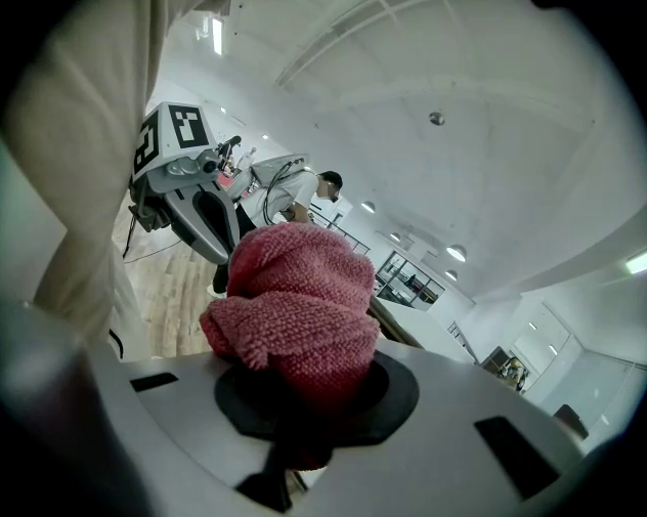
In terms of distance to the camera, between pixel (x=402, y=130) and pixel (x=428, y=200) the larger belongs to pixel (x=428, y=200).
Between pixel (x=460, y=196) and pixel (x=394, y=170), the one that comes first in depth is pixel (x=460, y=196).
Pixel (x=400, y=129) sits 2.7 m from the camera.
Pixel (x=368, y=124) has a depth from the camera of 3.1 m.
